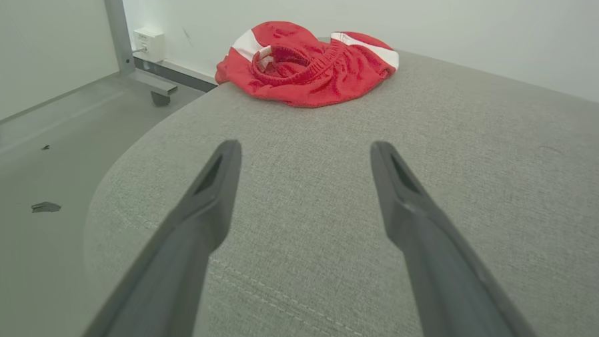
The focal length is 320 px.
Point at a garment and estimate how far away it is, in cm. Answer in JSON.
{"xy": [301, 71], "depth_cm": 39.0}
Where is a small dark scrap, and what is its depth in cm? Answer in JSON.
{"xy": [45, 206], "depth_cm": 63.6}
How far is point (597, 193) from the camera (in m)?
0.270
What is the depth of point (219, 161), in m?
0.096
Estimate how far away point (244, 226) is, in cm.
24.9
